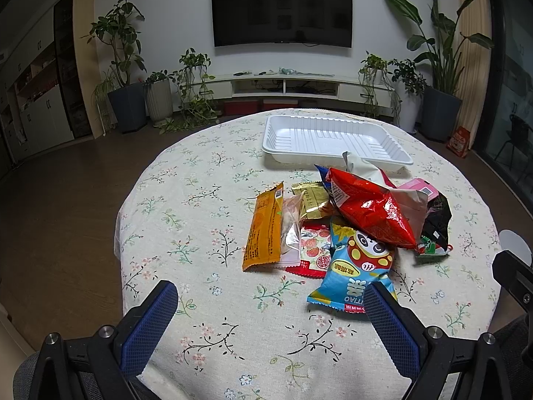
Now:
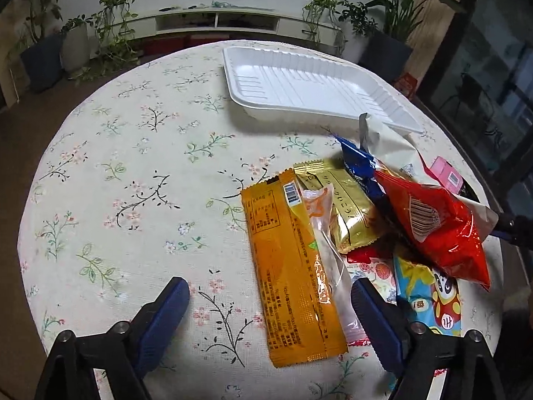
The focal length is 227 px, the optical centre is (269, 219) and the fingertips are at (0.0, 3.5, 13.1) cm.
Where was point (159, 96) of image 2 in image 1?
[224, 147]
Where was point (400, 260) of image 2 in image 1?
[333, 224]
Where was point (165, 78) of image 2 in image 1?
[230, 136]
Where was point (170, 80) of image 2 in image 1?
[233, 138]
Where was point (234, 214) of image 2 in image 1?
[250, 205]
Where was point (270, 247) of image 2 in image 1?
[259, 215]
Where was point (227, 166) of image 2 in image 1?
[254, 184]
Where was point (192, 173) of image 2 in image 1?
[233, 186]
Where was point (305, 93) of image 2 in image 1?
[322, 145]
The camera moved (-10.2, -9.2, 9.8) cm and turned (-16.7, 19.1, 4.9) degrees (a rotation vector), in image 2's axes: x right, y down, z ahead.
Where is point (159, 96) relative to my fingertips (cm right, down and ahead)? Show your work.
Match in image 1: (224, 147)
Lens distortion: too large to triangulate
Depth: about 20.2 cm
Right of the camera: about -12.2 cm
Down from the camera: about -13.6 cm
From the fingertips = (right, down, depth) - fingertips = (-12.2, -13.6, 20.2) - (0.0, 3.5, 13.1) = (-12.2, -17.1, 7.1) cm
Between the fingers? no
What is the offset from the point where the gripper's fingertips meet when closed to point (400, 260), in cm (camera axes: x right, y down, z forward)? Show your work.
Match in image 1: (333, 224)
Lens distortion: too large to triangulate
Depth: about 15.2 cm
Right of the camera: about 10.1 cm
Down from the camera: about 3.2 cm
From the fingertips = (right, down, depth) - fingertips = (10.1, 3.2, 15.2) - (0.0, 3.5, 13.1) = (10.1, -0.3, 2.1) cm
Between the fingers? no
